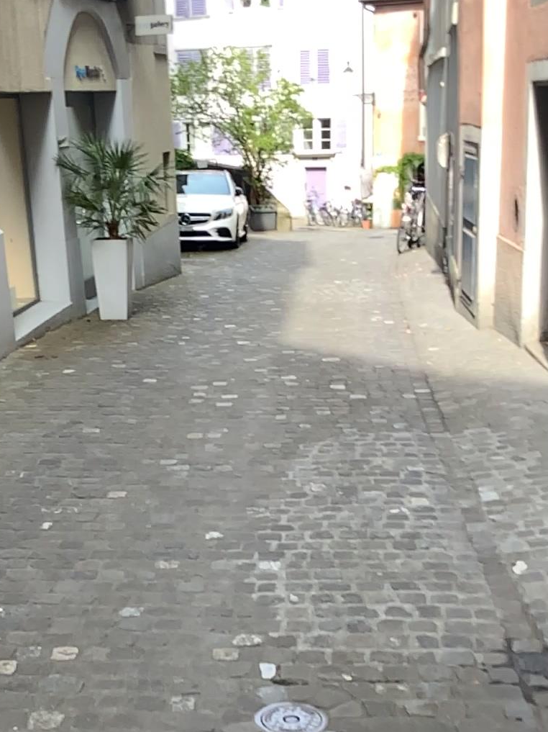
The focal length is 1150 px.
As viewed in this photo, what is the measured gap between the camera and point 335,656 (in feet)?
10.8

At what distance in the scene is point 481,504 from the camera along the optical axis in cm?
459

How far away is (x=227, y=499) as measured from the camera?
4.71 meters

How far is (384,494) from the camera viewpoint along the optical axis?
188 inches

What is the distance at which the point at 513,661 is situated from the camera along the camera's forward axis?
323cm

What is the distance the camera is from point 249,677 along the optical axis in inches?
125

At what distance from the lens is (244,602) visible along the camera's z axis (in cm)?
369

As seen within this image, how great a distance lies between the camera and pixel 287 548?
13.7 ft

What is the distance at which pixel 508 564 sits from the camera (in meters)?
3.95
